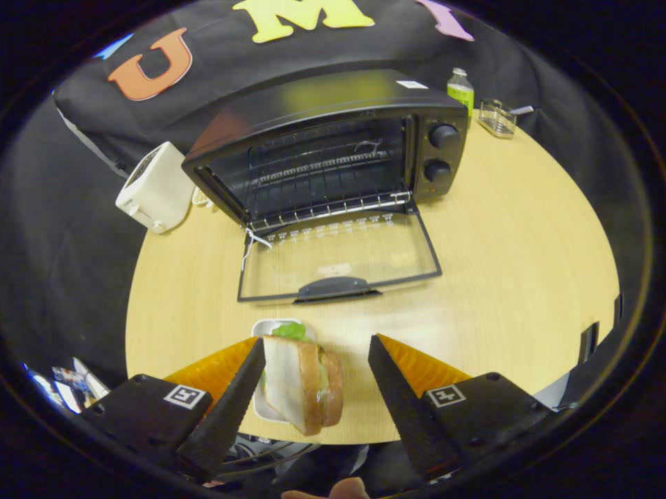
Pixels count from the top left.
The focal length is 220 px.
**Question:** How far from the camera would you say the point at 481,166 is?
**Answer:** I'd say 13.9 in.

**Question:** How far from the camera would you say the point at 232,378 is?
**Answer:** I'd say 3.3 in.

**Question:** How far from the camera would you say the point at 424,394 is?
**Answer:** I'd say 2.5 in.

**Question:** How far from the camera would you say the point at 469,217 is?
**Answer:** I'd say 12.1 in.

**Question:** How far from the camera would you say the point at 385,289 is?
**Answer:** I'd say 10.5 in.

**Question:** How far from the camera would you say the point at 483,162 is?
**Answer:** I'd say 14.1 in.

